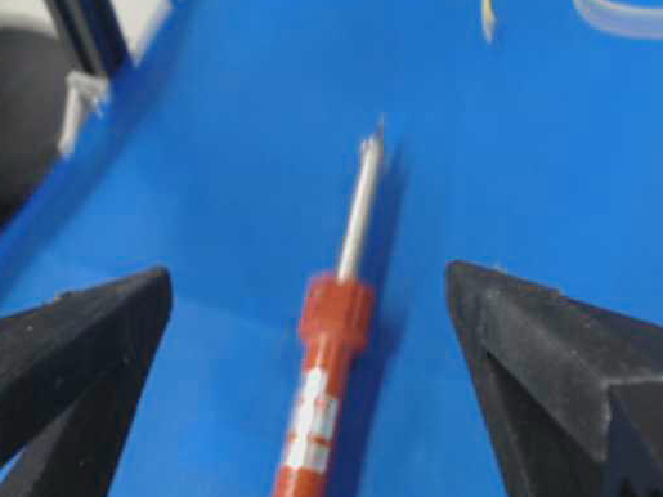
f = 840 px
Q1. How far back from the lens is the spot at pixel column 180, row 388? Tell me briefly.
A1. 31.7 cm or so.

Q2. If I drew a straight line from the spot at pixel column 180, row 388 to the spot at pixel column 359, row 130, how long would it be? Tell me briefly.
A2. Roughly 14.1 cm in a straight line.

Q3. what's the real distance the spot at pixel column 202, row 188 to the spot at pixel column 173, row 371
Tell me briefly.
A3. About 9.1 cm.

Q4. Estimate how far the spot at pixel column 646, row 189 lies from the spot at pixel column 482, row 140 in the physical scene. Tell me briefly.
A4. ~7.1 cm

